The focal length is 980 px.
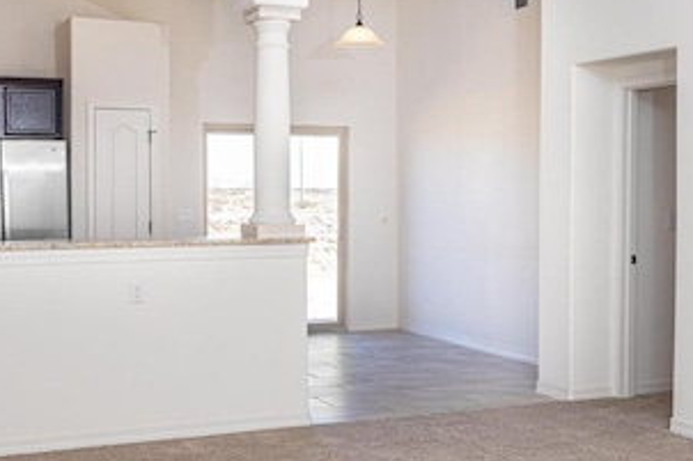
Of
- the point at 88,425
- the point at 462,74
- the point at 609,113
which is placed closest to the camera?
the point at 88,425

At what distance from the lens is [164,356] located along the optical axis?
5.07m

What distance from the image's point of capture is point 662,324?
631cm

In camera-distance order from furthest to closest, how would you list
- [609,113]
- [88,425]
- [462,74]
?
1. [462,74]
2. [609,113]
3. [88,425]

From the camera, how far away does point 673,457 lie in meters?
4.82

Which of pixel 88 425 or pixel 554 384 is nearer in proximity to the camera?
pixel 88 425

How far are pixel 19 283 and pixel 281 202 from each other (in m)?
1.48

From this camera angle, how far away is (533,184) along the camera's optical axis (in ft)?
24.2

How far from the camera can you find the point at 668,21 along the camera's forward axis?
5.27 metres

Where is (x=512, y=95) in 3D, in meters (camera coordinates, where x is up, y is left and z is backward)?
(1.04, -1.26, -7.55)

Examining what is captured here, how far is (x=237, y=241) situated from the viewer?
5255mm

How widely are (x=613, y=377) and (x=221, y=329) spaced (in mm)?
2545

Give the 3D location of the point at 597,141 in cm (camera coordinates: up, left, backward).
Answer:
(54, -151, -603)

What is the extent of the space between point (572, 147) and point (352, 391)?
206cm

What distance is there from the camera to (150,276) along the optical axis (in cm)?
502

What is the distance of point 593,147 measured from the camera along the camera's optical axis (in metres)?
6.02

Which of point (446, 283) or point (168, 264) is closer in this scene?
point (168, 264)

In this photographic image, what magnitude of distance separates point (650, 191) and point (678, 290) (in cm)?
108

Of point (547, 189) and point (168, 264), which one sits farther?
point (547, 189)

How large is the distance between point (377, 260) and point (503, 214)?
172 cm

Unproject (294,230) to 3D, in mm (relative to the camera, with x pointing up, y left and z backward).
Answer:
(1, 290, -5407)

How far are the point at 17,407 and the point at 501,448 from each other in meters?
2.41

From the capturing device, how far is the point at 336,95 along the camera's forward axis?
886 cm
